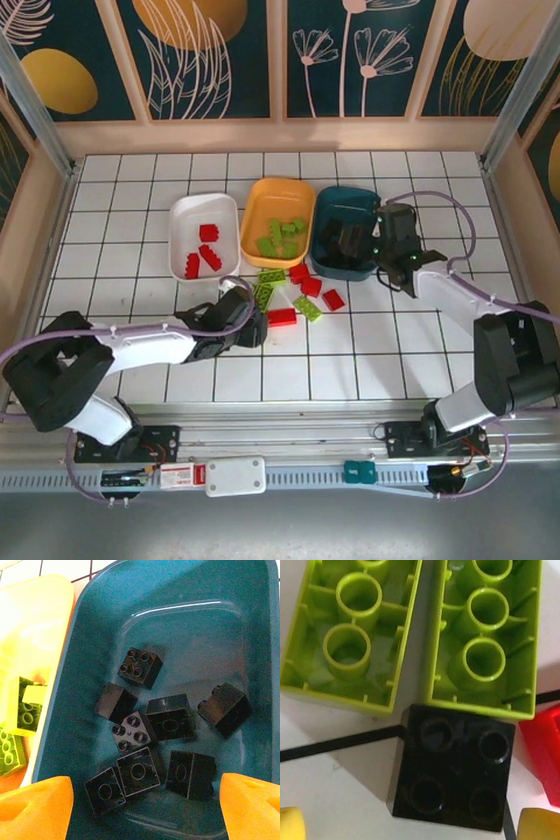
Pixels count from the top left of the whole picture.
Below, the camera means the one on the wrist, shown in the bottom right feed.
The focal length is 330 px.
What's the actual width across the square black four-stud brick at <452, 765>?
Answer: 31 mm
